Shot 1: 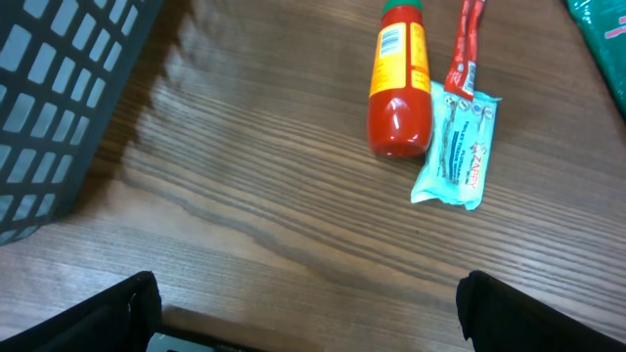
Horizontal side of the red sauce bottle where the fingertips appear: left
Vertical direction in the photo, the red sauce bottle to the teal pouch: down.
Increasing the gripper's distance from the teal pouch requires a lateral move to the left.
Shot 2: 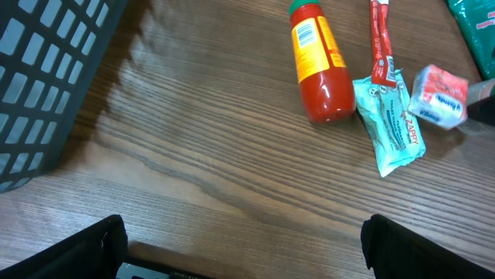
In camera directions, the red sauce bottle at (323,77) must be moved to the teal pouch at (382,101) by 82 millimetres right, 23 millimetres down and 28 millimetres forward.
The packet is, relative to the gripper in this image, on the right.
